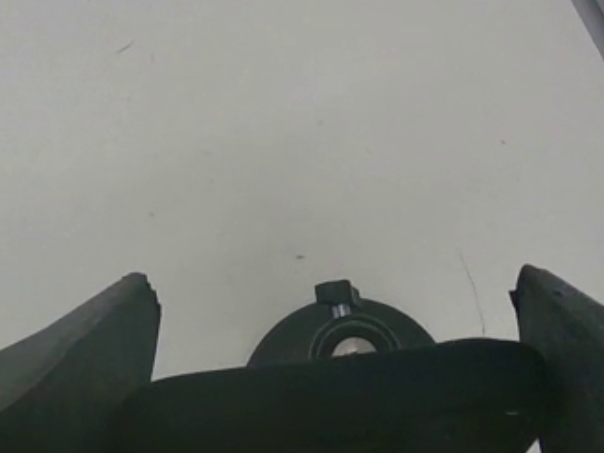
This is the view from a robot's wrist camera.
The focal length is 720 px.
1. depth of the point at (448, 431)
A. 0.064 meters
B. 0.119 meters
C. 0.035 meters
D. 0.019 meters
B
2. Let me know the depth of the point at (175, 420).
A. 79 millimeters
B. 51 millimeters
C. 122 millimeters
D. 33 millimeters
C
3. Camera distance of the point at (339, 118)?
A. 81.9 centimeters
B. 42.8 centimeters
B
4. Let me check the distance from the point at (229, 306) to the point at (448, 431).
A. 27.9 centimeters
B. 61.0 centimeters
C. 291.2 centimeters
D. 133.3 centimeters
A
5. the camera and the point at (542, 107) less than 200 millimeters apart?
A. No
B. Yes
A
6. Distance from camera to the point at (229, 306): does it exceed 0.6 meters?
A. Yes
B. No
B
